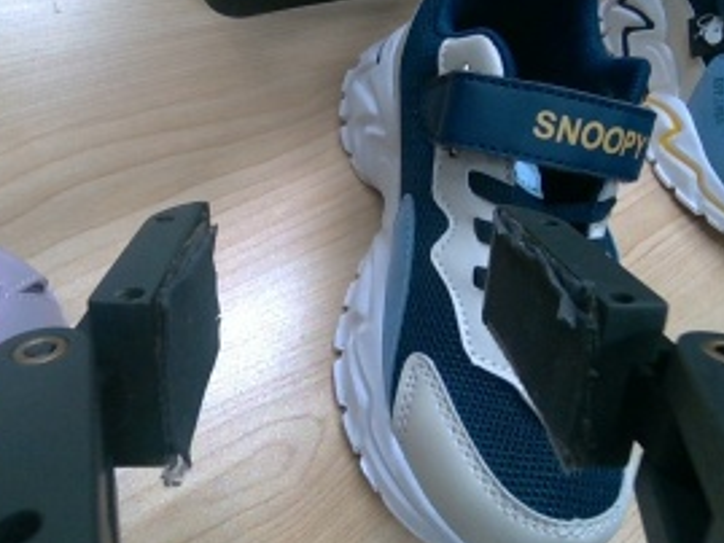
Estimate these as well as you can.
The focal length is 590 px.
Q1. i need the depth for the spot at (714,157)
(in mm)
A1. 301 millimeters

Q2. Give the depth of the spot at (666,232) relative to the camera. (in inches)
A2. 11.8 inches

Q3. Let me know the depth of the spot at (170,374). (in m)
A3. 0.079 meters

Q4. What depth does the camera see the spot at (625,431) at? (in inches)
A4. 3.4 inches

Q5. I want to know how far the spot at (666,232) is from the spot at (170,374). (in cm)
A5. 28.5 centimeters

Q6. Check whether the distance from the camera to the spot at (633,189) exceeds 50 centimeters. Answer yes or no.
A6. no

